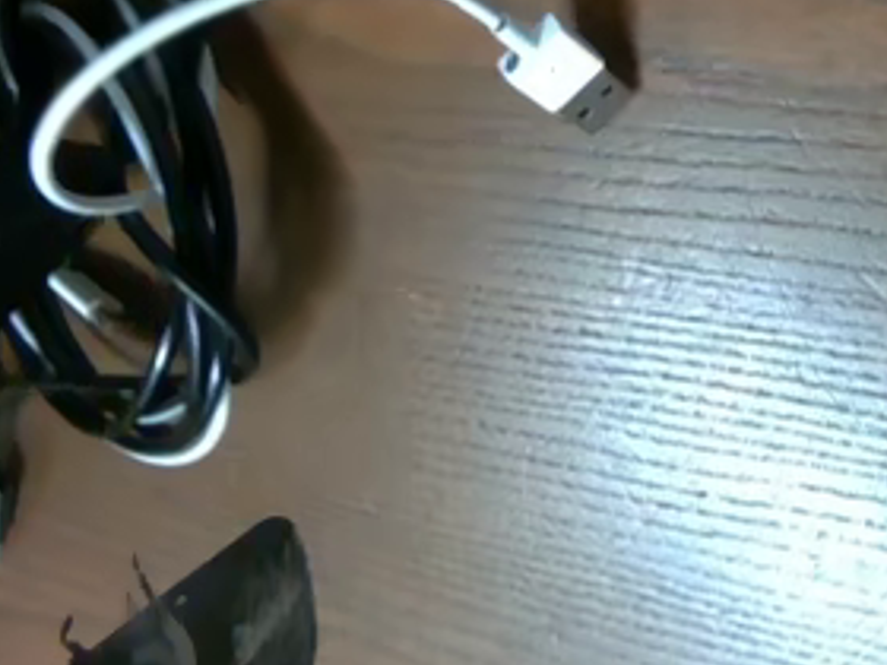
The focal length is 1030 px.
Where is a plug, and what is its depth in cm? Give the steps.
Pixel: (559, 74)
Edges: (509, 30), (610, 117)
Size in pixels = √((610 − 509)² + (117 − 30)²) = 133 px
Physical size ≈ 2.5 cm
Distance = focal length × physical size ÷ size in pixels = 1030 × 2.5 ÷ 133 = 19.4 cm
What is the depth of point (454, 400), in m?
0.234
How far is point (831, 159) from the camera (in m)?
0.187
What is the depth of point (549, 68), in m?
0.188
